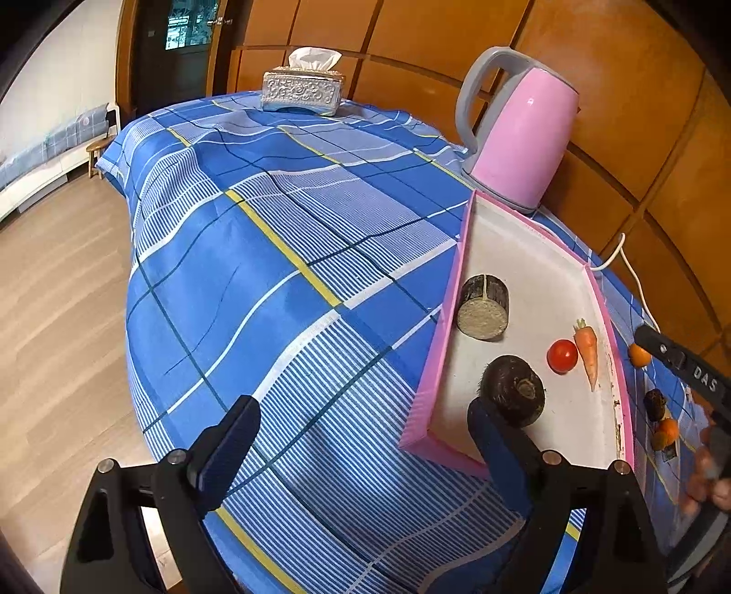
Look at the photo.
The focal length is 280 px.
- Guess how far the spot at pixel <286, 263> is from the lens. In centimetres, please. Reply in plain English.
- Its depth is about 18.3 centimetres.
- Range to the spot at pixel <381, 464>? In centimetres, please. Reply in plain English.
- About 13.9 centimetres.
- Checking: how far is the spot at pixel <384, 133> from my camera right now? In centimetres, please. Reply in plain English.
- The depth is 44.4 centimetres.
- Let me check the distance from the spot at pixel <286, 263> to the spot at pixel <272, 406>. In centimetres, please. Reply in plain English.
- Around 9.4 centimetres.
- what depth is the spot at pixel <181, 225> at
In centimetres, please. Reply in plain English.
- Looks like 20.8 centimetres.
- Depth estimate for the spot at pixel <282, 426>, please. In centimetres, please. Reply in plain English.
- Its depth is about 15.8 centimetres.
